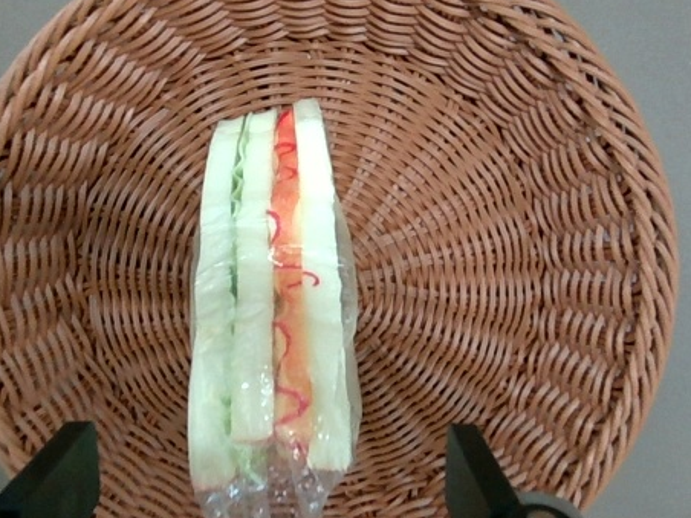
The real-world distance between the surface at (112, 430) and the surface at (412, 508) is approximately 15 cm.
The real-world distance between the surface at (655, 370) and the surface at (204, 95) is approximately 22 cm.
The real-world distance between the surface at (604, 367) and the surface at (453, 346) is approximately 6 cm.
The camera's distance to the surface at (112, 430) comes out to 28 cm.
The z-distance from the camera to the surface at (453, 346) is 28 cm.
The estimated depth of the surface at (412, 508) from the camera is 29 cm.
The z-distance from the camera to the surface at (204, 95) is 26 cm.
Of the surface at (655, 370) and the surface at (274, 442), the one with the larger depth is the surface at (655, 370).
